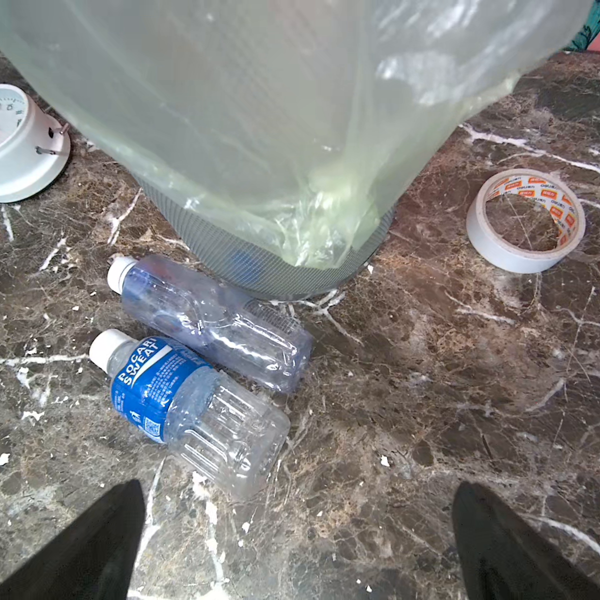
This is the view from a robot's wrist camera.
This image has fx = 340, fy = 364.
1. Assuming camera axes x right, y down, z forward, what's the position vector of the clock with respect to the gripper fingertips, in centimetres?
(-28.9, -20.3, 23.7)
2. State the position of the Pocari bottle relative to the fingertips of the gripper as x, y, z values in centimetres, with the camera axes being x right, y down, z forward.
(-6.4, 1.2, 13.0)
